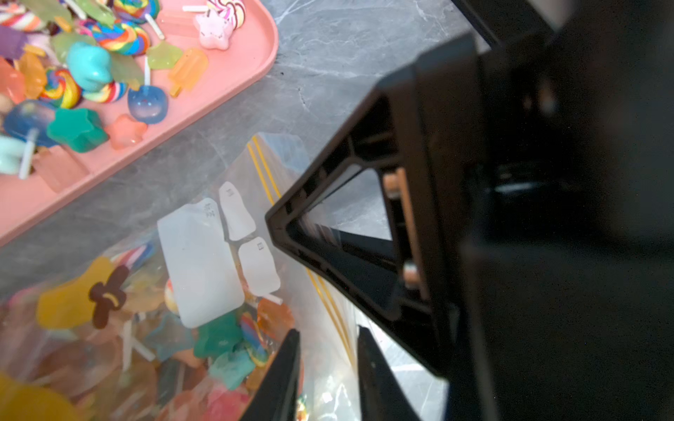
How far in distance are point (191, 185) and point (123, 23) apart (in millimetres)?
103

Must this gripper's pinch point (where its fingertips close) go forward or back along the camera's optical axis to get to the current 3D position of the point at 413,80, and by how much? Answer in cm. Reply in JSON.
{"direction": "back", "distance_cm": 4.8}

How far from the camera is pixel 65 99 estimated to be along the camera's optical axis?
5.12 inches

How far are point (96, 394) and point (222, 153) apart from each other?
0.395ft

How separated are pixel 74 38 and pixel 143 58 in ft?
0.100

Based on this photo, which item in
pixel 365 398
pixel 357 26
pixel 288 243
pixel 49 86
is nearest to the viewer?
pixel 365 398

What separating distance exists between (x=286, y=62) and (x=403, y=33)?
0.109m

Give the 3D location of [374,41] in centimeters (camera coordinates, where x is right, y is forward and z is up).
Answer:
(3.7, 19.7, 12.9)

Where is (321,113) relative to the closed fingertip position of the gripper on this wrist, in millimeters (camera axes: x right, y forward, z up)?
(-7, 78, 115)

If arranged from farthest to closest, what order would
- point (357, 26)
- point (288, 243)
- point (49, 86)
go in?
point (357, 26) > point (49, 86) > point (288, 243)

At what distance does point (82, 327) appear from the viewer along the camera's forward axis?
0.308 feet

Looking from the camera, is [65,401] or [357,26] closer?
[65,401]

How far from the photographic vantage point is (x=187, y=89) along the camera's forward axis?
154 millimetres

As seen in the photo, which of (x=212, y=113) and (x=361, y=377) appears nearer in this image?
(x=361, y=377)

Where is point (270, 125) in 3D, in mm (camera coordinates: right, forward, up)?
(-41, 164, 53)

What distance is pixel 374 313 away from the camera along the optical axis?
79 mm

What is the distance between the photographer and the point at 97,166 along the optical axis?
13.2 cm

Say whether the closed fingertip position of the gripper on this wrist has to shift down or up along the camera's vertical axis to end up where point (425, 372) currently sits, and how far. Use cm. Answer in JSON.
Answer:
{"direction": "down", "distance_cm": 4.9}

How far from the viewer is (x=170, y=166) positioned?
0.145 m

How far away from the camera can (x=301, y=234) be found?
0.327ft

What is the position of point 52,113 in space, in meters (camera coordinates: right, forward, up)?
(-0.154, 0.131, 0.048)

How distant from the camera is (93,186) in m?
0.129

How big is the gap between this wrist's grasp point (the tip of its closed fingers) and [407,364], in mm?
85

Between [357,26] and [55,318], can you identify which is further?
[357,26]

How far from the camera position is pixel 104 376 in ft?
0.309

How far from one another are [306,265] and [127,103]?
148 mm

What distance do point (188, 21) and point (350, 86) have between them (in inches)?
4.68
